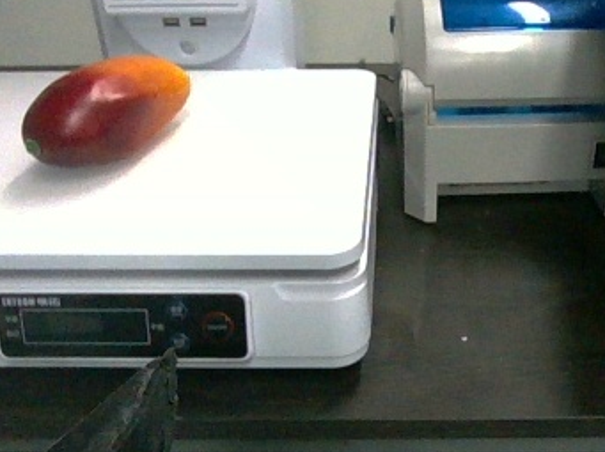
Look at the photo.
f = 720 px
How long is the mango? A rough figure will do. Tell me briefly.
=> Somewhere around 4in.
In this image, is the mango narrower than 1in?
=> no
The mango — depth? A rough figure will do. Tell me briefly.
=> About 16in.
